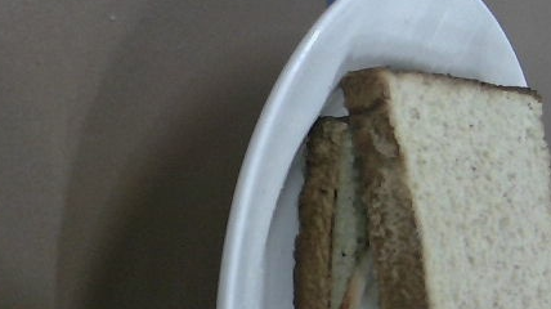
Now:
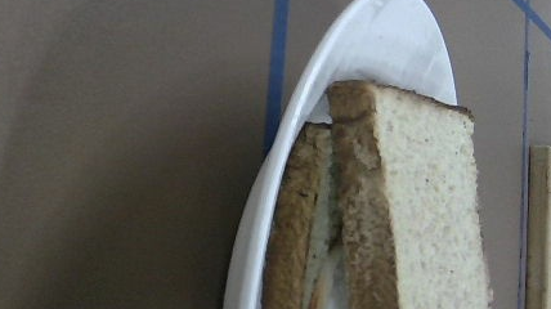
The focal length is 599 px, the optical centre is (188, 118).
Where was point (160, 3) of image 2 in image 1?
[212, 20]
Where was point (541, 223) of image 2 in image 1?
out of view
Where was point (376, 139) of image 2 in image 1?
moved
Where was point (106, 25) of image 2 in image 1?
[159, 48]
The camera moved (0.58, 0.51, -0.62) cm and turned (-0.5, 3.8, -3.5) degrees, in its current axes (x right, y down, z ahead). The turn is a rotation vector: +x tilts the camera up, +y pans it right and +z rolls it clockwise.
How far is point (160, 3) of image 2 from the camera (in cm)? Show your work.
Same point in image 1: (212, 20)
Lens distortion: small
With the camera's turn undone = (212, 20) rotated by (0.5, -3.8, 3.5) degrees = (178, 15)
Disparity in x = 178 - 160 = 18 px
Pixels from centre = 178 - 188 = -10 px
Depth = (focal length × move right - pixels from centre × move ahead) / disparity = (599 × 0.58 - (-10) × (-0.62)) / 18 = (347.42 - 6.2) / 18 = 341.22 / 18 = 19.0 cm
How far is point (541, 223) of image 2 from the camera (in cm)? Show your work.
Same point in image 1: out of view, so can't triangulate
Depth ≈ 53.4 cm
